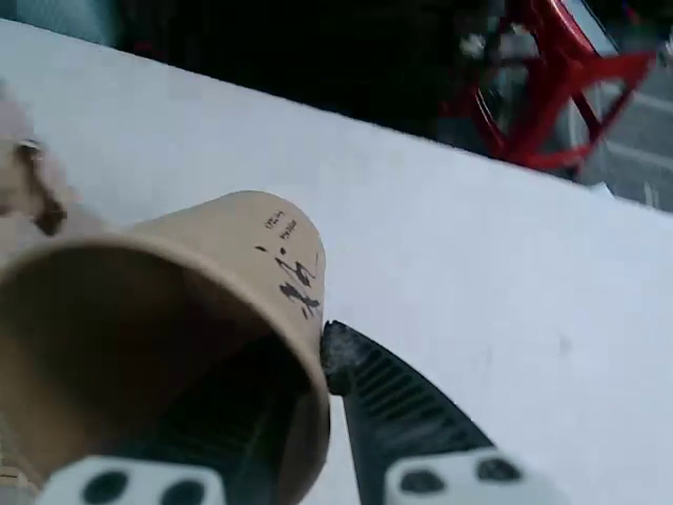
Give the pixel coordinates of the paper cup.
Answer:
(167, 336)

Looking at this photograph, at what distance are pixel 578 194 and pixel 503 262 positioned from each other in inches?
4.29

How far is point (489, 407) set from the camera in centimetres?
36.3

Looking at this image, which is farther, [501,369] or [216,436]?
[501,369]

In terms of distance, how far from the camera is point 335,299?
1.243 feet

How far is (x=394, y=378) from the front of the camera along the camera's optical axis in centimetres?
10.8

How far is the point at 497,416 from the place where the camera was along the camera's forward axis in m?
0.362

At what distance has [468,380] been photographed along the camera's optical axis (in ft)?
1.208

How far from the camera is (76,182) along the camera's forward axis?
1.270ft

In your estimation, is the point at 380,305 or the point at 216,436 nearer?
the point at 216,436

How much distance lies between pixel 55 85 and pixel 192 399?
1.399 feet

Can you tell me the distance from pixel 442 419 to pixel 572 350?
0.341m

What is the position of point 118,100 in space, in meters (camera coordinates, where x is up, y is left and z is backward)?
(0.134, 0.201, -0.419)

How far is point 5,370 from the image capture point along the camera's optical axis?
11.8 cm

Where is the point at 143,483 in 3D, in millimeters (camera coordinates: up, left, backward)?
(-36, 32, -75)

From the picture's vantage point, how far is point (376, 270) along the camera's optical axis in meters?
0.392

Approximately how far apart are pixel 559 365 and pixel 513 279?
0.077 metres
